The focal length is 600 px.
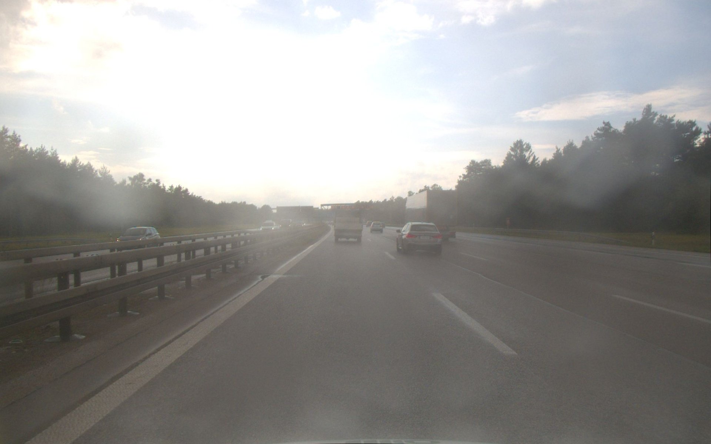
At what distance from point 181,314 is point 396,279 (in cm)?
685

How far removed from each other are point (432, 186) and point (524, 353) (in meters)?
41.6

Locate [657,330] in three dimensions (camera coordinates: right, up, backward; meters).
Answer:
(4.28, -1.54, -8.64)

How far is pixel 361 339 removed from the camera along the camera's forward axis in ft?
25.2

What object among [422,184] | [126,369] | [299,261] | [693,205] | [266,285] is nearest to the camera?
[126,369]

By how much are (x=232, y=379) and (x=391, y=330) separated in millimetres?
3033

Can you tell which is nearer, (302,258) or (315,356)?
(315,356)

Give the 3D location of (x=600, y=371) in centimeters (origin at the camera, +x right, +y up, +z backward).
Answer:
(248, -151, -618)

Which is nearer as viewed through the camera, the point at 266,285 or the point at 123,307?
the point at 123,307

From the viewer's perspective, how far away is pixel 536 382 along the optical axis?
5.82 meters

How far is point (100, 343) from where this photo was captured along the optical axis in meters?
7.38

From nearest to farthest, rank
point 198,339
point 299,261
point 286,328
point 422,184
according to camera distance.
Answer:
point 198,339 → point 286,328 → point 299,261 → point 422,184

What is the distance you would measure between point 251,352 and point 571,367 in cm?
358

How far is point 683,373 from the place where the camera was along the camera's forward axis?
6089 millimetres

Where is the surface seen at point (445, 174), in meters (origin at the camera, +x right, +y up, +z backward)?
(6.81, 3.36, -48.23)

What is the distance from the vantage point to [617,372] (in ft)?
20.1

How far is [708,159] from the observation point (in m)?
58.1

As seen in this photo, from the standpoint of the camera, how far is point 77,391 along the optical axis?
544 centimetres

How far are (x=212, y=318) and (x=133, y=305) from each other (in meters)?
2.36

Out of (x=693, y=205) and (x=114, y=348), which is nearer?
(x=114, y=348)

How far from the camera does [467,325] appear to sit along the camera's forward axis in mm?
8615

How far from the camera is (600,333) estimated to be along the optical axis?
8.33 metres

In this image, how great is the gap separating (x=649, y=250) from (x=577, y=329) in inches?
1410
